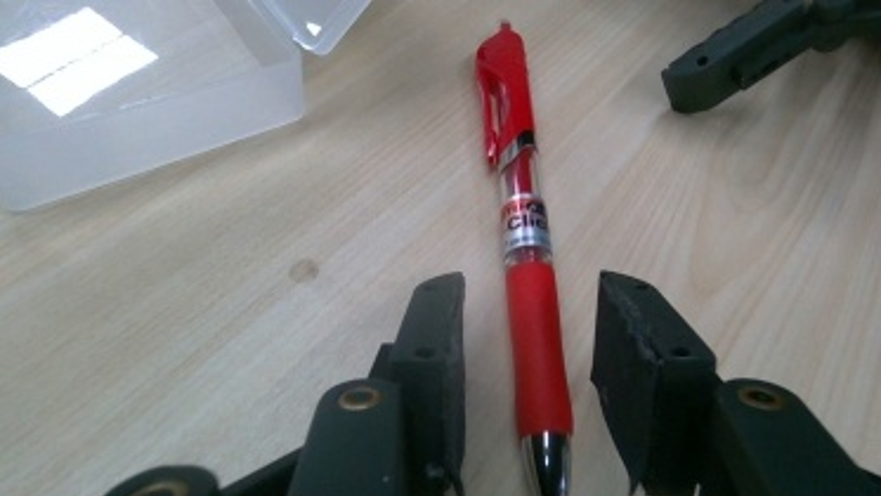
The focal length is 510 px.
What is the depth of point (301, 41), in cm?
12.4
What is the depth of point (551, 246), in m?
0.125
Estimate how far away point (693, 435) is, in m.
0.072
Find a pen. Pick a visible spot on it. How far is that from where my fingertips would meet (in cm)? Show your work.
Where the fingertips would meet: pixel (528, 313), depth ~ 11.2 cm
Pen: pixel (542, 402), depth ~ 10.4 cm
Forward = object depth - fingertip depth = 10.4 - 11.2 = -0.8 cm
Right of the fingertips ~ 0.2 cm
Down from the fingertips ~ 1.8 cm
Distance = sqrt(forward**2 + right**2 + down**2) = sqrt((-0.8)**2 + 0.2**2 + 1.8**2) = 2.0 cm
